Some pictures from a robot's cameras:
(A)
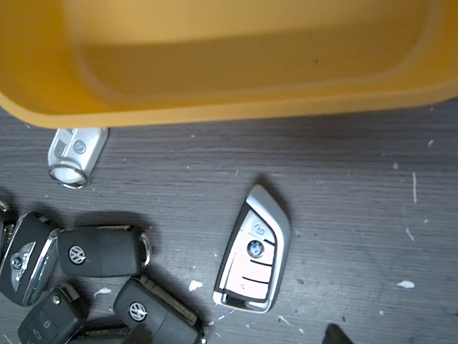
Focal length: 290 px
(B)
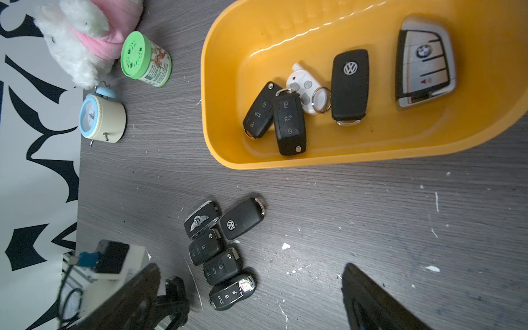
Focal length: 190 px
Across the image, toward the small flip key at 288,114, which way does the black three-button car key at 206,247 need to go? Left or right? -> right
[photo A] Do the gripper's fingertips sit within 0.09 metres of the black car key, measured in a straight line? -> no
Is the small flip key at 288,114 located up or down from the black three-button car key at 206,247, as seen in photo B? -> up
